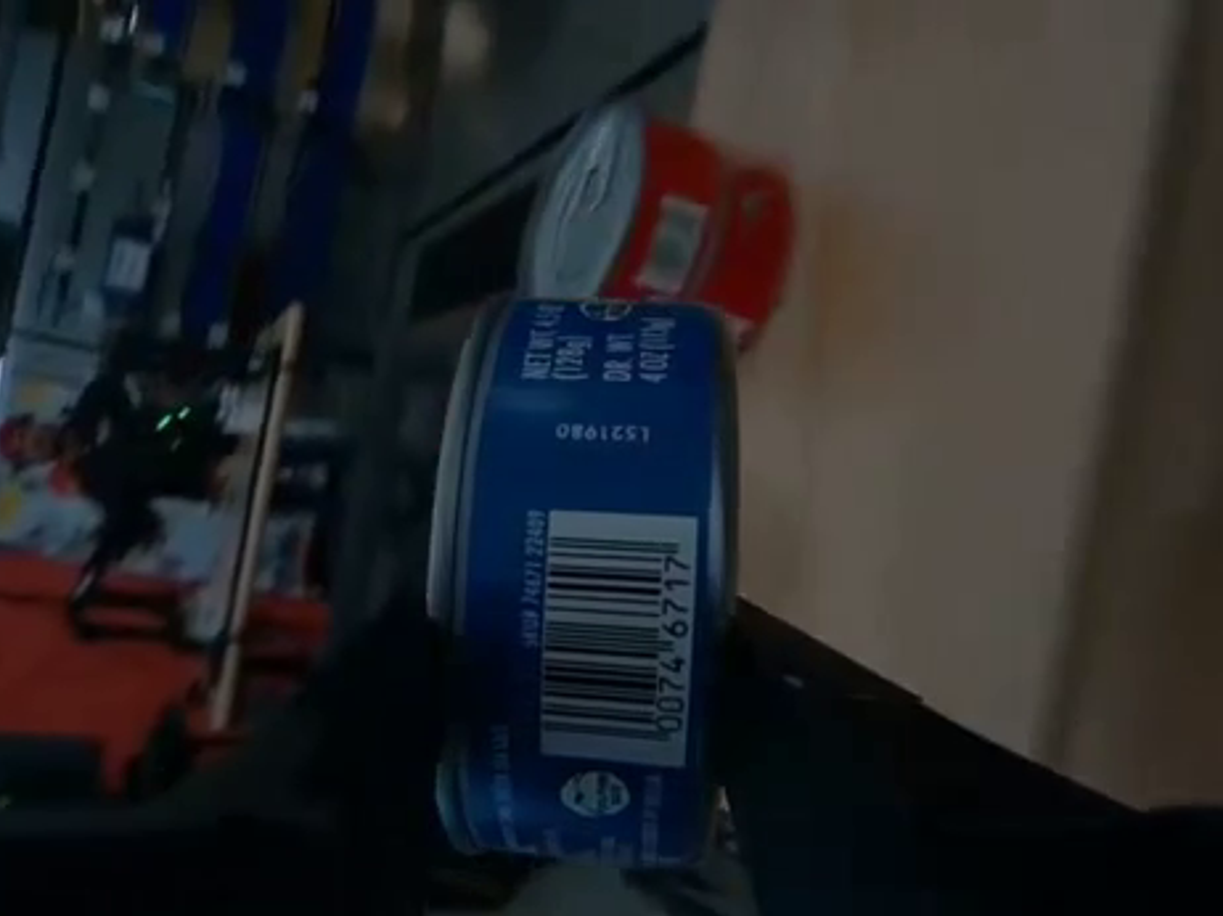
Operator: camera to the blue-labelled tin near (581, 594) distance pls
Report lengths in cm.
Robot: 9.1
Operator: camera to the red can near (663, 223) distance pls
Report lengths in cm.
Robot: 27.1
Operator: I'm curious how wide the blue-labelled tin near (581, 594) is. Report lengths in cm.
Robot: 3.3
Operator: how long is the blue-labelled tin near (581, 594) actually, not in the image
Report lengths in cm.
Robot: 6.4
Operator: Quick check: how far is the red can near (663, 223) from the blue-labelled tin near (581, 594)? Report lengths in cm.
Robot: 20.7
